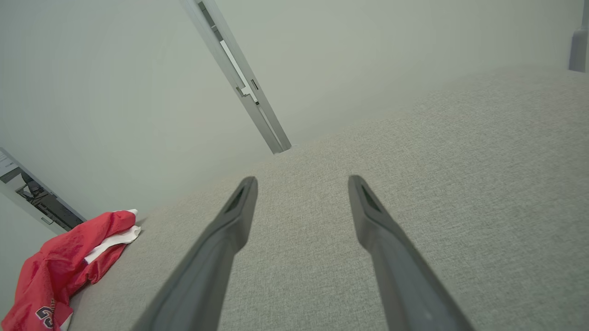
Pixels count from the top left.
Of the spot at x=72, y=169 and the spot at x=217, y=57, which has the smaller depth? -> the spot at x=217, y=57
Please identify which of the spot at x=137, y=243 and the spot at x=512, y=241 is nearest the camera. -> the spot at x=512, y=241
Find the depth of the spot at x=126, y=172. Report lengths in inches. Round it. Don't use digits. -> thirty-five inches
